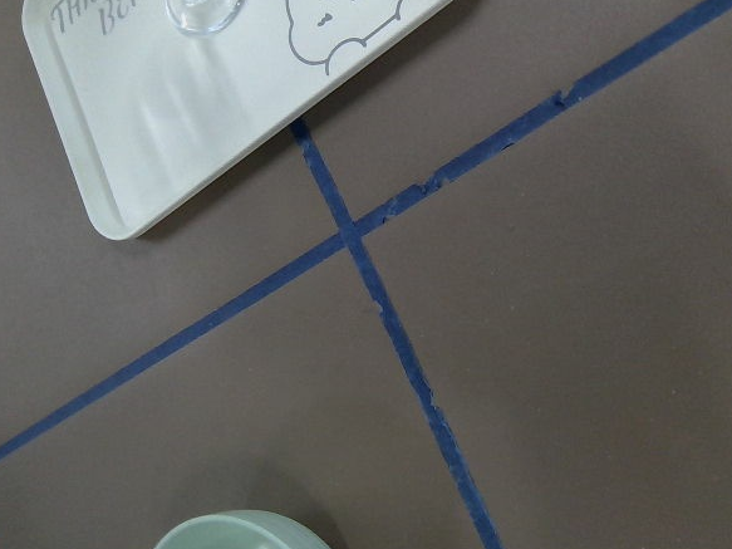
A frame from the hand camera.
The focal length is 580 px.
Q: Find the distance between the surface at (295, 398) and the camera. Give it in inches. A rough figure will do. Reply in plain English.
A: The camera sees the surface at (295, 398) at a depth of 14 in.
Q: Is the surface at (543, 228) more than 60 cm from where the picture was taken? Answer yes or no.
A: No.
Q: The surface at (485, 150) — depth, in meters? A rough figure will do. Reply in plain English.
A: The depth of the surface at (485, 150) is 0.30 m.
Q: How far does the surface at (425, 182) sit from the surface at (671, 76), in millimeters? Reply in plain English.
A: The 3D distance between the surface at (671, 76) and the surface at (425, 182) comes to 124 mm.
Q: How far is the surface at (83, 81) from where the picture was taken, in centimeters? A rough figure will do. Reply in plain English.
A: In camera coordinates, the surface at (83, 81) has a depth of 43 cm.
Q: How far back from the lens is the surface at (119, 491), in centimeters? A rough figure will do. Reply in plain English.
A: The distance between the lens and the surface at (119, 491) is 41 cm.
